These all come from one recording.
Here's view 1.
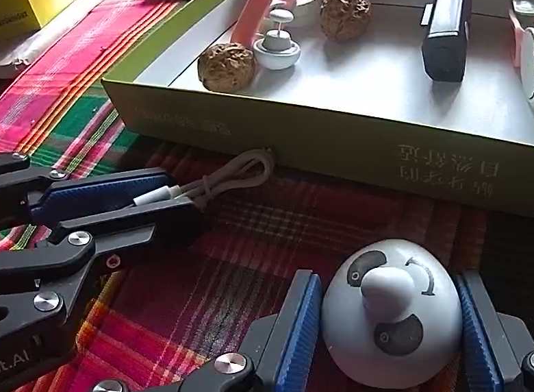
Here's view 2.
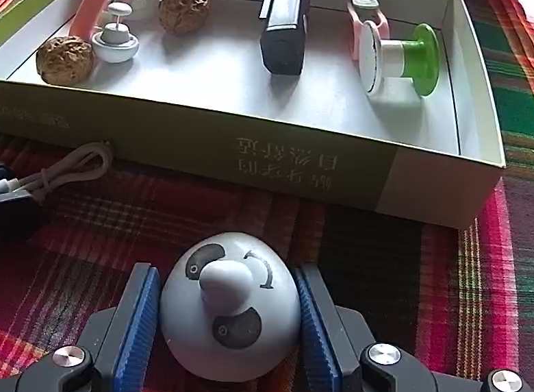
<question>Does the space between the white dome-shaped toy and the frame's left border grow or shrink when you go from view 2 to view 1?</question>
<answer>Grow.</answer>
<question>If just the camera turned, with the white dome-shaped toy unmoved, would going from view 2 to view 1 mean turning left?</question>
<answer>Yes.</answer>
